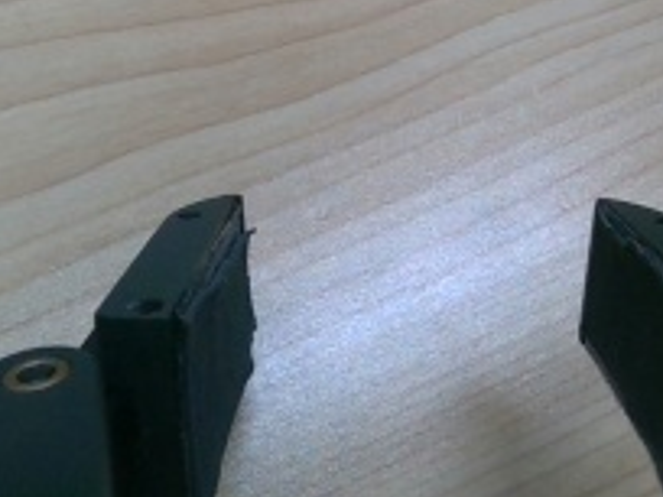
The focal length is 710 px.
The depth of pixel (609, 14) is 16.7 centimetres.
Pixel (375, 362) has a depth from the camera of 11.6 centimetres.
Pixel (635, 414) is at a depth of 8.9 centimetres.
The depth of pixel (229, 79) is 13.9 centimetres.
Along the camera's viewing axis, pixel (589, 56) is 15.9 centimetres out.
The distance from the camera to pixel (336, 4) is 15.3 centimetres.
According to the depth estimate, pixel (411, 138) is 13.9 centimetres from the camera.
